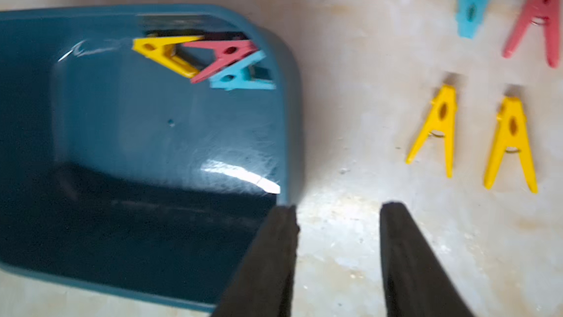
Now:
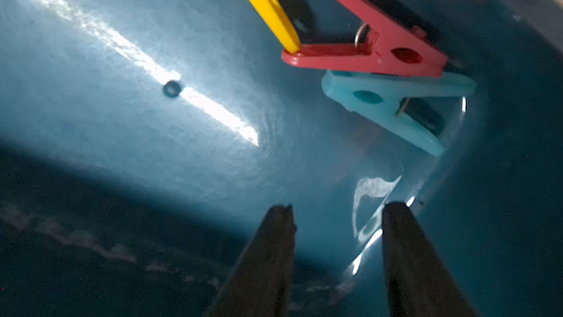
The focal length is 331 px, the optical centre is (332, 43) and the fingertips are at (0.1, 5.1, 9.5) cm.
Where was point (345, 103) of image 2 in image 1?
[226, 86]
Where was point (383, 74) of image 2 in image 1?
[224, 63]
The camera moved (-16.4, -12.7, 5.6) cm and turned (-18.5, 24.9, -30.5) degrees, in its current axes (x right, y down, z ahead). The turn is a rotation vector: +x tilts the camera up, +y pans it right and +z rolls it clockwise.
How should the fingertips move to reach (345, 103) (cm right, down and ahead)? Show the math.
Match in image 1: (226, 86)
Lens distortion: small
With the camera's turn undone = (226, 86) rotated by (18.5, -24.9, 30.5) degrees = (46, -152)
Parallax in x = 46 - 345 = -299 px
Pixels from centre = 46 - 332 = -286 px
Depth = (focal length * move right - pixels from centre * move ahead) / parallax = (331 * (-16.4) - (-286) * 5.6) / (-299) = (-5428.4 - (-1601.6)) / (-299) = -3826.8 / (-299) = 12.8 cm
Right of the camera = (x - centre x) * depth / focal length = (345 - 332) * 12.8 / 331 = 0.5 cm
Down from the camera = (y - centre y) * depth / focal length = (103 - 43) * 12.8 / 331 = 2.3 cm
Offset = (right, down, depth) - fingertips = (0.5, 2.3, 12.8) - (0.1, 5.1, 9.5) = (0.4, -2.8, 3.3) cm
Would the fingertips close on that exact spot? no
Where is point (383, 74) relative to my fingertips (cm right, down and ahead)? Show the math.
Match in image 1: (224, 63)
Lens distortion: small
With the camera's turn undone = (224, 63) rotated by (18.5, -24.9, 30.5) degrees = (55, -183)
Parallax in x = 55 - 383 = -328 px
Pixels from centre = 55 - 332 = -277 px
Depth = (focal length * move right - pixels from centre * move ahead) / parallax = (331 * (-16.4) - (-277) * 5.6) / (-328) = (-5428.4 - (-1551.2)) / (-328) = -3877.2 / (-328) = 11.8 cm
Right of the camera = (x - centre x) * depth / focal length = (383 - 332) * 11.8 / 331 = 1.8 cm
Down from the camera = (y - centre y) * depth / focal length = (74 - 43) * 11.8 / 331 = 1.1 cm
Offset = (right, down, depth) - fingertips = (1.8, 1.1, 11.8) - (0.1, 5.1, 9.5) = (1.7, -4.0, 2.3) cm
Would the fingertips close on that exact spot? no
